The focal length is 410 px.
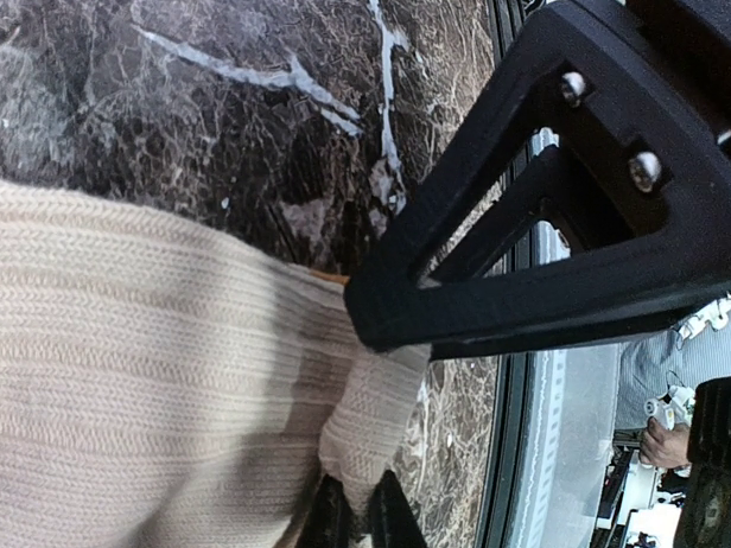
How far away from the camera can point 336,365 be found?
3.76 inches

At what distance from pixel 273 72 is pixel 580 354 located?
0.333 m

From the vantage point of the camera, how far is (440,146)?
6.24 inches

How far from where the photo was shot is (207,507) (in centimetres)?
6.9

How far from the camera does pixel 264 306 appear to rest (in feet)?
0.264

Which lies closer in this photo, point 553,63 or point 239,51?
point 553,63

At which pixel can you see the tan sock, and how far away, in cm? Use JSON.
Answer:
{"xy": [124, 377], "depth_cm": 5.7}

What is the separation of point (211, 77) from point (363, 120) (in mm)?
53

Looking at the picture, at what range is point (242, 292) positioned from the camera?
7.6cm

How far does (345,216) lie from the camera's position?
11.5cm

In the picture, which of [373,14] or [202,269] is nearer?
[202,269]

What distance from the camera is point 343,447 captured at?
0.078 m

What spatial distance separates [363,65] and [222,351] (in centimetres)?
10.3

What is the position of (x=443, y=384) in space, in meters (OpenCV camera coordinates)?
(0.030, 0.042, 0.151)

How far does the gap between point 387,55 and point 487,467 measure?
0.190 metres

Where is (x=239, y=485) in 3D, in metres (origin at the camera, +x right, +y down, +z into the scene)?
(-0.026, 0.044, 0.075)

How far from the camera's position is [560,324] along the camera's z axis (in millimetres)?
67

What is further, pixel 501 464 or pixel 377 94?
pixel 501 464
